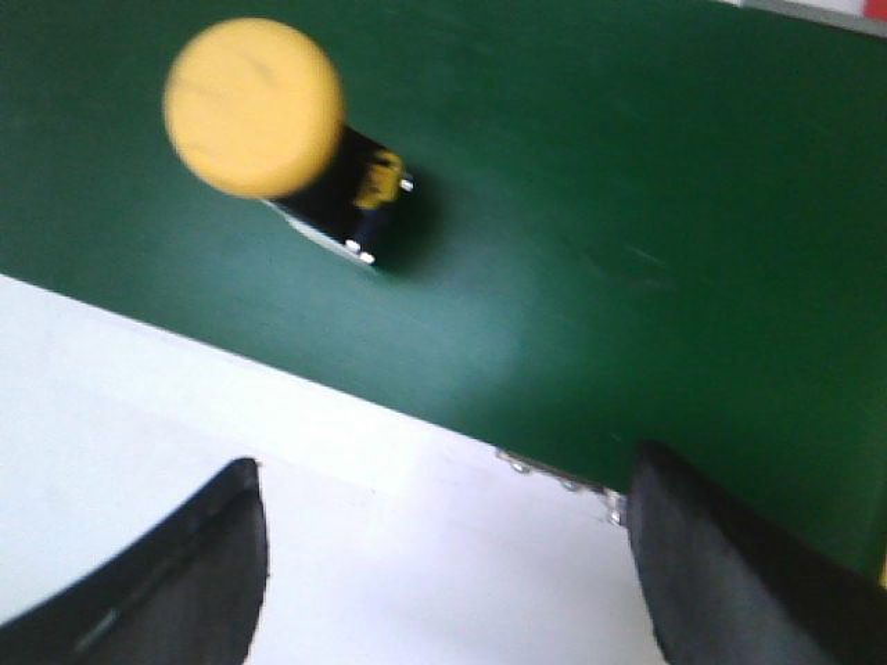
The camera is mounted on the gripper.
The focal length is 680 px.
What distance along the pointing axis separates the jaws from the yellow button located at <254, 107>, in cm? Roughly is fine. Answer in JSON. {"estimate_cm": 3}
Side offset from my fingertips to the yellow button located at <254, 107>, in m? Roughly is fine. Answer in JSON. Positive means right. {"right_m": -0.04}
